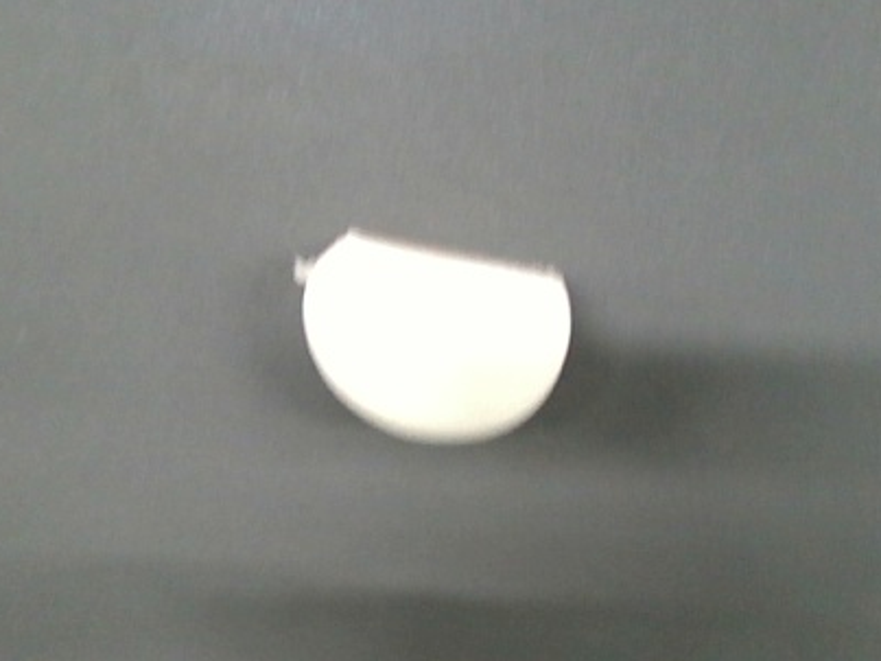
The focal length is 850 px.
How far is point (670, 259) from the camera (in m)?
0.218
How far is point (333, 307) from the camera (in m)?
0.200
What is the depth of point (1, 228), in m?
0.223
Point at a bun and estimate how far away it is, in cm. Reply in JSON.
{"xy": [436, 346], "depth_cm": 19.9}
